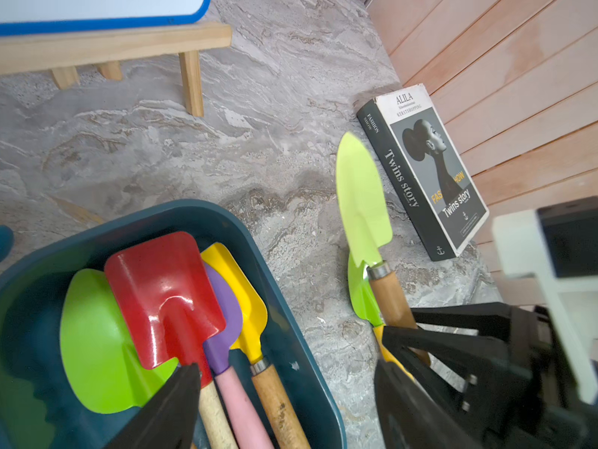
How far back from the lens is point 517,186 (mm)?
511
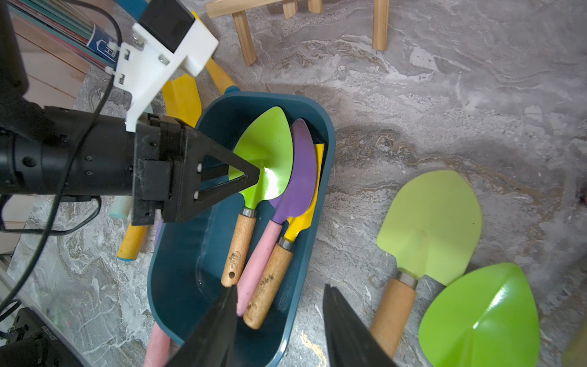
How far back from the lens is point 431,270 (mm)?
189
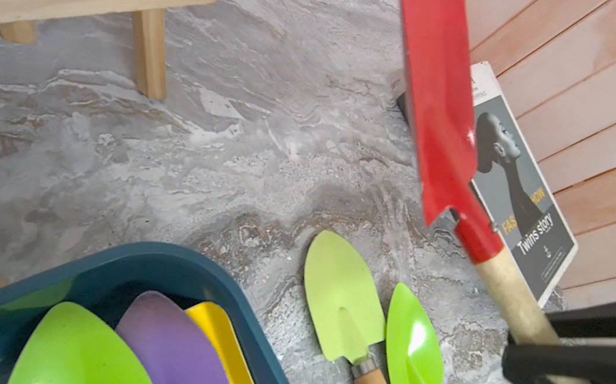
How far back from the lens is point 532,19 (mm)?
550
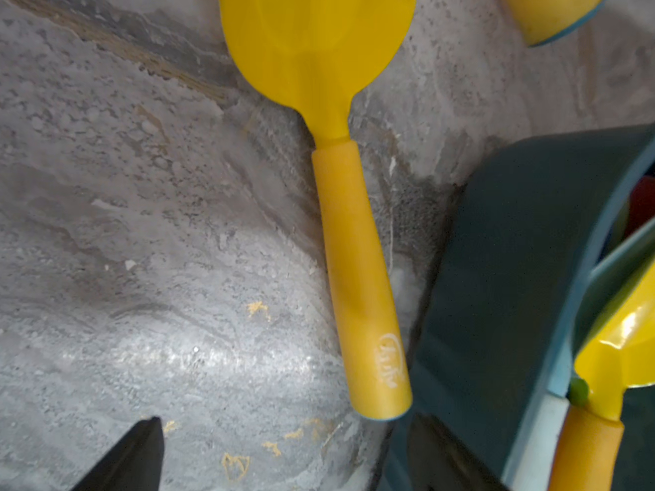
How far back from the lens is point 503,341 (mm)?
124
